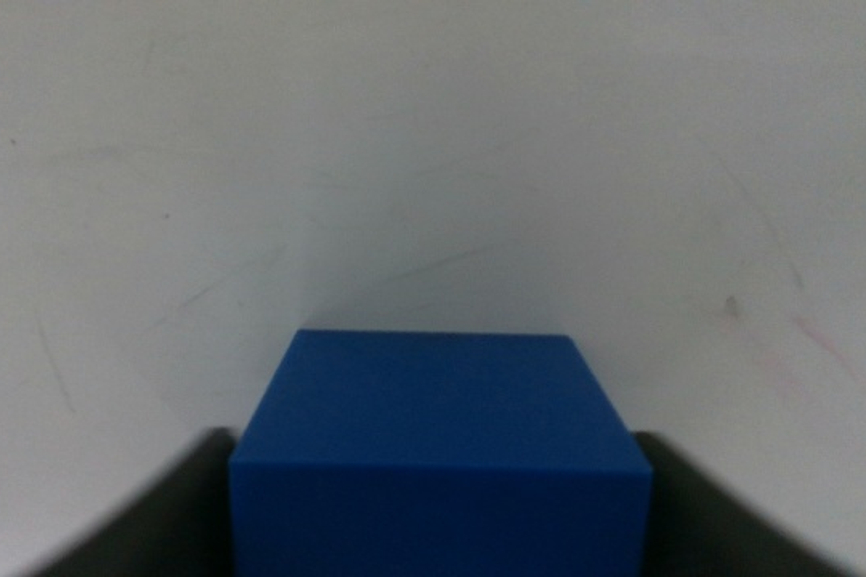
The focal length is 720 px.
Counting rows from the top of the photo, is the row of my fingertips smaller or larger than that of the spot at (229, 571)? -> smaller
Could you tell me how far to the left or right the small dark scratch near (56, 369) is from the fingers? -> 71 millimetres left
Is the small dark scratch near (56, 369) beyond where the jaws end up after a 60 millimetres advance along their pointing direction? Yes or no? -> no
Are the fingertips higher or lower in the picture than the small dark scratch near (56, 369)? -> lower
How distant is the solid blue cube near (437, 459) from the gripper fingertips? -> 30 millimetres
